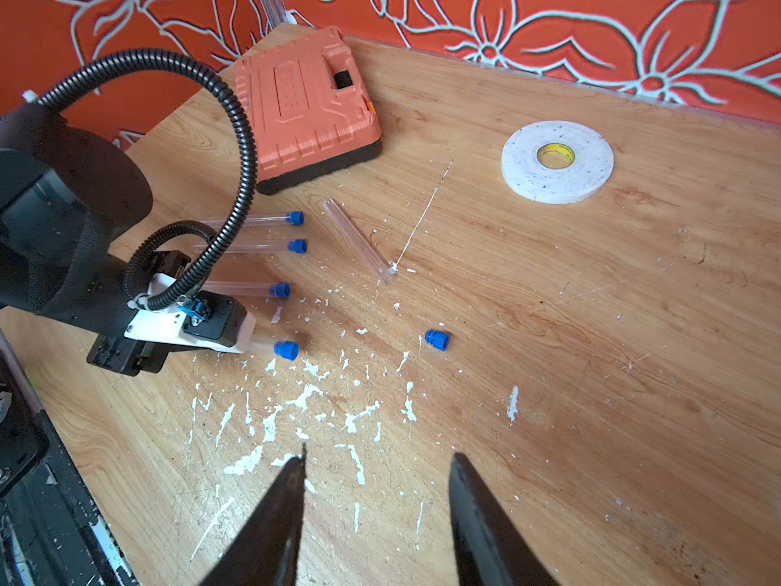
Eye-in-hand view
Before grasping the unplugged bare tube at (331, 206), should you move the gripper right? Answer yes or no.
No.
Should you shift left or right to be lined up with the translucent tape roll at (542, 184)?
right
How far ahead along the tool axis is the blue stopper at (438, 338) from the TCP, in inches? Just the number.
7.7
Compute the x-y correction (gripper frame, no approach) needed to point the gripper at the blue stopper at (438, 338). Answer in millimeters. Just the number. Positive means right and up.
+55, -92
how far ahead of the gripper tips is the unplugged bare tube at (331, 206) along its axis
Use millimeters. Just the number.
366
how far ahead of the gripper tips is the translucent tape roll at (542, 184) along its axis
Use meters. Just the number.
0.330
